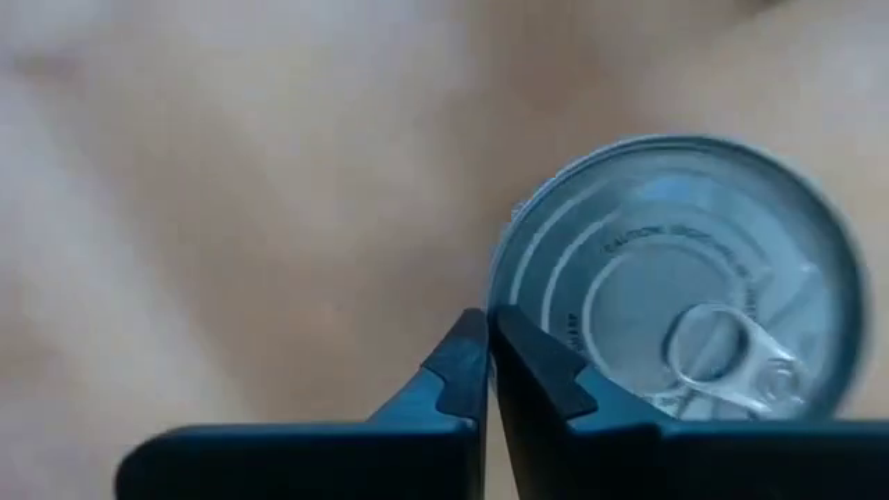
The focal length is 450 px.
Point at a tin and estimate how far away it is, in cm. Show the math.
Pixel: (677, 224)
Opposite edges: (545, 184), (854, 364)
Size in the image = sqrt((854 - 545)^2 + (364 - 184)^2) = 358 px
Physical size: about 9.8 cm
Depth = focal length * physical size / size in the image = 450 * 9.8 / 358 = 12.3 cm
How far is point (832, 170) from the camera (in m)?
0.124
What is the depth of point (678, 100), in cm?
12.4
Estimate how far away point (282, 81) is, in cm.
12.9
